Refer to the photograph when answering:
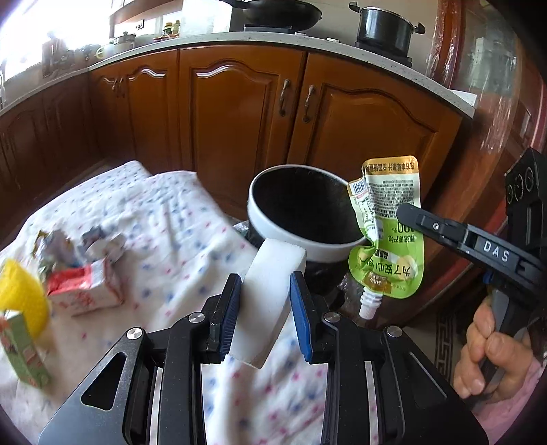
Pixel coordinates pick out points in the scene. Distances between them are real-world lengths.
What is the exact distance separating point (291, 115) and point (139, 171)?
1.412 feet

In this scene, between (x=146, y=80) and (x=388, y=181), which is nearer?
(x=388, y=181)

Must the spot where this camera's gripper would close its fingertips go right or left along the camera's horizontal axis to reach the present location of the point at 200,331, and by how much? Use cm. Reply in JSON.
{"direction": "left", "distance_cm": 2.4}

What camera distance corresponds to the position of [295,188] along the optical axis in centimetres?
39.4

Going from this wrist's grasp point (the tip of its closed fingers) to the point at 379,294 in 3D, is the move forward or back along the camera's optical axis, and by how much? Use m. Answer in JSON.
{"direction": "forward", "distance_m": 0.025}

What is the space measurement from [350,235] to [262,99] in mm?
445

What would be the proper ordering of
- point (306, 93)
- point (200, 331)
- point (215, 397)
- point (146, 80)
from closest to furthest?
point (200, 331) < point (215, 397) < point (306, 93) < point (146, 80)

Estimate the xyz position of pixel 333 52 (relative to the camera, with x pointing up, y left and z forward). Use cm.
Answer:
(40.5, -16.5, 35.1)

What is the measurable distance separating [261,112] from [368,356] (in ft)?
2.06

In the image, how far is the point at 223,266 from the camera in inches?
9.18

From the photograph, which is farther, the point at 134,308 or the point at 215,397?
the point at 134,308

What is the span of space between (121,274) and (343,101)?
0.58m

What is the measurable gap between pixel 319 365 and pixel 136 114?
1.10 metres

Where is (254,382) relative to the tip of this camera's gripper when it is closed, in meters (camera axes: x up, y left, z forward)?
(-0.104, 0.008, 0.019)

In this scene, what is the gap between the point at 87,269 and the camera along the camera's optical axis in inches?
6.18

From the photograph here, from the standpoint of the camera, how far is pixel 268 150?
2.065 feet

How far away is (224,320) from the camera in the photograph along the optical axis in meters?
0.08

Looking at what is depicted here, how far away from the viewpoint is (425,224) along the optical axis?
132mm

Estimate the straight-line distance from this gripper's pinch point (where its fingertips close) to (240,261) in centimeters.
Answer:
11.4

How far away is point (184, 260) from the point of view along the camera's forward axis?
23.5 cm

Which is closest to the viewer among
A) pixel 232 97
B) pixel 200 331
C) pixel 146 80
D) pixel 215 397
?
pixel 200 331

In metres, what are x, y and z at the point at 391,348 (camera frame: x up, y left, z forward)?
(-0.044, -0.046, 0.055)

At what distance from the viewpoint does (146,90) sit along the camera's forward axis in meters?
0.66

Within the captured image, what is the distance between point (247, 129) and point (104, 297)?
59.8 centimetres

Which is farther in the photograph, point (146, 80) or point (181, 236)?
point (146, 80)

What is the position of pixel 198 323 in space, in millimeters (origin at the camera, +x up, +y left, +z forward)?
(-38, 25, 73)

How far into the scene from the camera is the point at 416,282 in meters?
0.14
